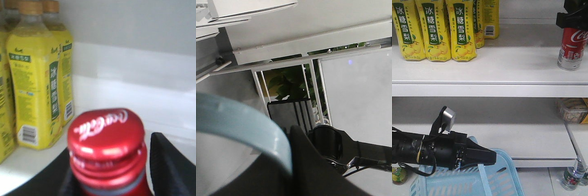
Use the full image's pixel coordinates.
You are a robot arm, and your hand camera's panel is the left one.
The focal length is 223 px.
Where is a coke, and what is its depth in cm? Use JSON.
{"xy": [105, 132], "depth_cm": 7.8}
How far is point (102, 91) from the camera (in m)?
0.425
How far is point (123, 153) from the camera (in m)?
0.074
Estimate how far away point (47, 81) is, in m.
0.317
